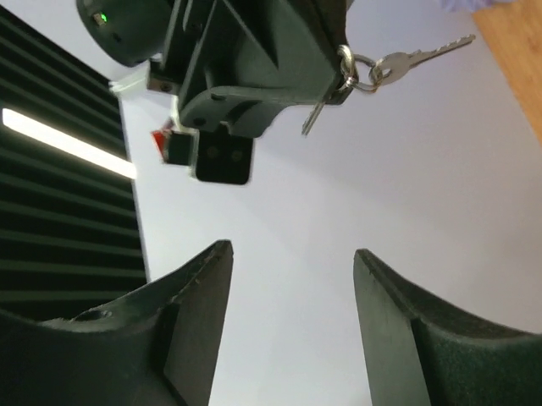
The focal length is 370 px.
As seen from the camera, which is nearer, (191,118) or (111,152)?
(191,118)

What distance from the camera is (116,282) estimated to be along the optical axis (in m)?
2.00

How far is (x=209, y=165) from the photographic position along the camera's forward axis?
9.84 inches

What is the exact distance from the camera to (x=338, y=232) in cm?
79.0

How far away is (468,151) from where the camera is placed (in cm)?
73.6

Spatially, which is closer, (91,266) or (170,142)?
(170,142)

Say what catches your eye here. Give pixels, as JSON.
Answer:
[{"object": "key", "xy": [421, 57]}]

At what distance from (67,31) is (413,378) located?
1052 millimetres

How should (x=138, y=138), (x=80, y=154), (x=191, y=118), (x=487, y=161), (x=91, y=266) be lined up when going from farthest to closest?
(x=80, y=154) → (x=91, y=266) → (x=138, y=138) → (x=487, y=161) → (x=191, y=118)

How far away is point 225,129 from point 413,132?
647 millimetres

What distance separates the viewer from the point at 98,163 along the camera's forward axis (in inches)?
95.80

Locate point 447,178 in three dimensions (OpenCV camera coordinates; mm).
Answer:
(368, -52, 738)

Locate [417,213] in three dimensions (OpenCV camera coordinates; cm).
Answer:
(30.6, 2.2, 74.3)

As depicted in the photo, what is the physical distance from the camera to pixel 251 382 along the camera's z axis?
77.8 centimetres

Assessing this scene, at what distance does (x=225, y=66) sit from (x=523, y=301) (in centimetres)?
72.0

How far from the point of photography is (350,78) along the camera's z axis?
11.4 centimetres

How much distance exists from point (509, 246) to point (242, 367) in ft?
1.97

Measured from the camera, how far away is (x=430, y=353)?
0.06 metres
